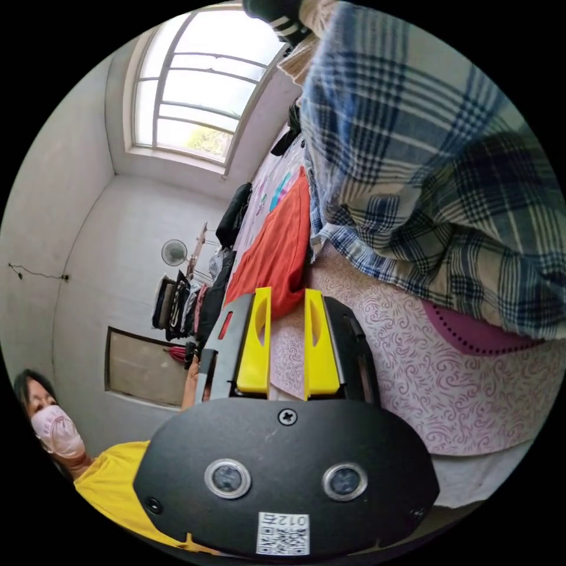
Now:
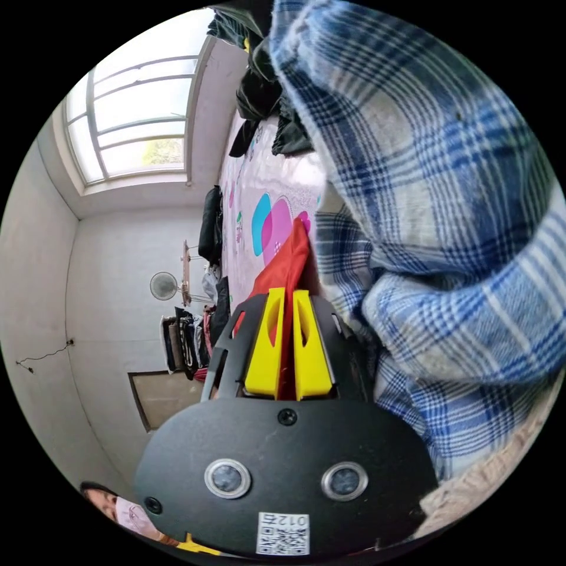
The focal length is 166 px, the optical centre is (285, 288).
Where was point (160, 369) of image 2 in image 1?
[140, 333]
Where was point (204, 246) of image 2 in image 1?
[223, 227]
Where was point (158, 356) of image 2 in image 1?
[143, 320]
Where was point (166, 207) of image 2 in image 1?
[197, 192]
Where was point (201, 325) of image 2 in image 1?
[197, 292]
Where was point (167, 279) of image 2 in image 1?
[179, 248]
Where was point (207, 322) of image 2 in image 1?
[203, 292]
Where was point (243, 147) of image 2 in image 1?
[282, 149]
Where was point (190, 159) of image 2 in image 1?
[232, 156]
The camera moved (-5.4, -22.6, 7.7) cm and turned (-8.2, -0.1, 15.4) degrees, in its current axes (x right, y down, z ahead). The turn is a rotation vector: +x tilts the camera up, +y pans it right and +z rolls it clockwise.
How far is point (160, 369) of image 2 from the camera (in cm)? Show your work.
Match in image 1: (140, 333)
Lens distortion: too large to triangulate
Depth by eye ≈ 168.7 cm
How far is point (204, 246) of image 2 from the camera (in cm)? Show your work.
Match in image 1: (223, 227)
Lens distortion: too large to triangulate
Depth by eye ≈ 115.1 cm
